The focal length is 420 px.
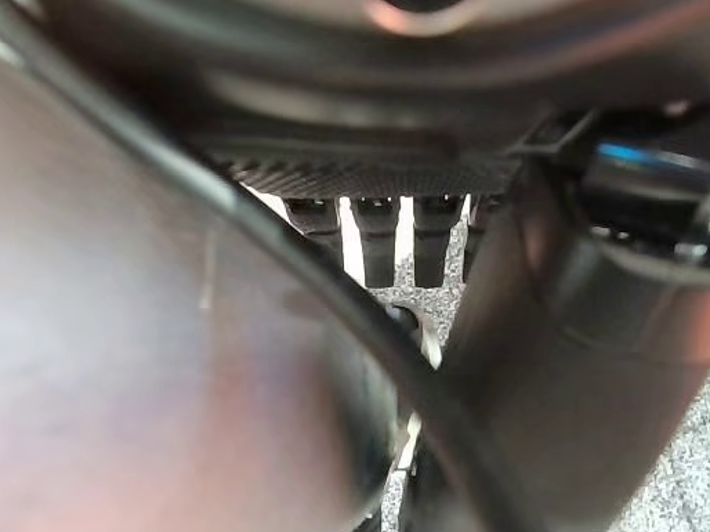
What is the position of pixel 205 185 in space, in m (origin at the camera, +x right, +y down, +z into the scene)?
(-0.021, -0.011, 0.062)

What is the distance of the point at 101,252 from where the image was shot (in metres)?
0.067

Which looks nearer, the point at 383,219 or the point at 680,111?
the point at 680,111

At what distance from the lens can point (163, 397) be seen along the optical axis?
0.225 feet

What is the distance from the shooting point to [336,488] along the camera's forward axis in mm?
87

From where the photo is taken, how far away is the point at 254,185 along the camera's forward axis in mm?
84

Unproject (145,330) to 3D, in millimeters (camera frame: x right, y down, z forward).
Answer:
(-32, 10, 68)

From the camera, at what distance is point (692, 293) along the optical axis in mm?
52

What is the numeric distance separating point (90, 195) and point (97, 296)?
1.5 cm

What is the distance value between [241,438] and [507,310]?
0.170 feet

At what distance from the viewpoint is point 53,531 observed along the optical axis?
0.191ft

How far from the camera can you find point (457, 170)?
0.238 feet

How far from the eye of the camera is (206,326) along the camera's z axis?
0.073 meters

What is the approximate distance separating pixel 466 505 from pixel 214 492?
4.3 centimetres

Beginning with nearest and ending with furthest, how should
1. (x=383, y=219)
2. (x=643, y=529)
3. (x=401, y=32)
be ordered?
(x=401, y=32) → (x=383, y=219) → (x=643, y=529)

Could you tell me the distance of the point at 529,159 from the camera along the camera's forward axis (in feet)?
0.209

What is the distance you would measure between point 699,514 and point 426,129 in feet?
1.652

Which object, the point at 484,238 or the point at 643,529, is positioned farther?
the point at 643,529

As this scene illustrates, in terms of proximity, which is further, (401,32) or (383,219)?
(383,219)

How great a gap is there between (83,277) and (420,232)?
9.0 centimetres

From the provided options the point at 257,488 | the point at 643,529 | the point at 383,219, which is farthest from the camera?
the point at 643,529

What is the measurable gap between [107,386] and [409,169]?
5.9 cm

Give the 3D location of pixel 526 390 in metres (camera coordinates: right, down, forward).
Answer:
(0.027, 0.020, 0.063)
